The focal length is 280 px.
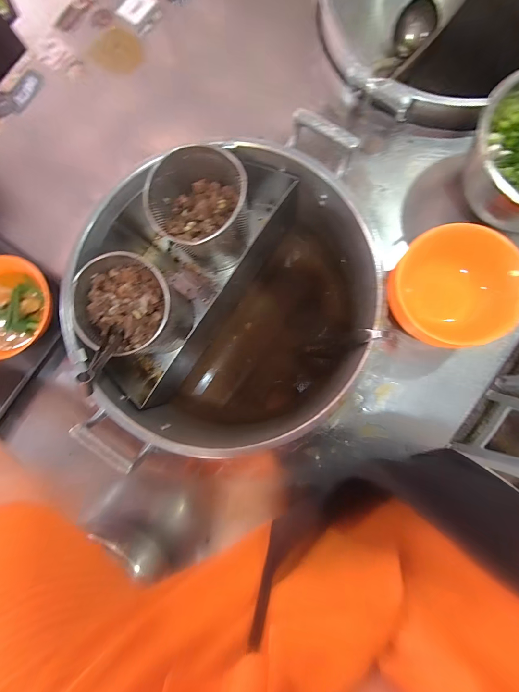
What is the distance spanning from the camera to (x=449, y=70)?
710 mm

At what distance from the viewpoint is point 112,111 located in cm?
57.3

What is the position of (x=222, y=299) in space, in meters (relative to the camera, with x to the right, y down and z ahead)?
(-0.060, -0.076, 0.462)

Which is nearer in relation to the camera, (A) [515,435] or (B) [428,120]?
(B) [428,120]

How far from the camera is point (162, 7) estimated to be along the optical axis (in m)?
0.532

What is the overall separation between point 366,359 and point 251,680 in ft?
1.077

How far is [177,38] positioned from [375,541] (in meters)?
0.868

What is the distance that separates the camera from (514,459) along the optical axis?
1074 mm

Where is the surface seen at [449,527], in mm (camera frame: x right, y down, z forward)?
(137, 131, 204)

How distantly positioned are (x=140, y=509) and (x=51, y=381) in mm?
261

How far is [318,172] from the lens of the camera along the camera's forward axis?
422mm

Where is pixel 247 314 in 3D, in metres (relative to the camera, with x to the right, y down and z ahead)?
(-0.026, -0.070, 0.634)

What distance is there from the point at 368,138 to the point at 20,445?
2.603 ft

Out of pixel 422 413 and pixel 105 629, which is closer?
pixel 105 629

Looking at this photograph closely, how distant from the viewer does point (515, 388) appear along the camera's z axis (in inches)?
50.84

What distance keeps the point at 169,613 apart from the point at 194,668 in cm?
3.7

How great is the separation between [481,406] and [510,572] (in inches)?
62.15

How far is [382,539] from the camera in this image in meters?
0.226

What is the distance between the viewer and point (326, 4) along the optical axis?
459 millimetres

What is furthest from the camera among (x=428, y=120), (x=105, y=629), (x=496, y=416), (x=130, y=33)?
(x=496, y=416)

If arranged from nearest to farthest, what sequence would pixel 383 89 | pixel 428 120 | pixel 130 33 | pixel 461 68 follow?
pixel 383 89, pixel 428 120, pixel 130 33, pixel 461 68

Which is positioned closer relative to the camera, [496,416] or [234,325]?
[234,325]

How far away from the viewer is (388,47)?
0.566 m
